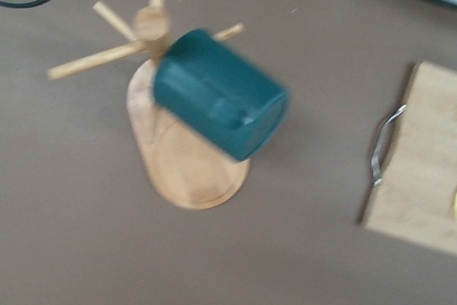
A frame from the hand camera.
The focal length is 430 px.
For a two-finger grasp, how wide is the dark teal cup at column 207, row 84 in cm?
approximately 7.0 centimeters
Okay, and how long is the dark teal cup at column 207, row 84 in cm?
approximately 11.3 centimeters
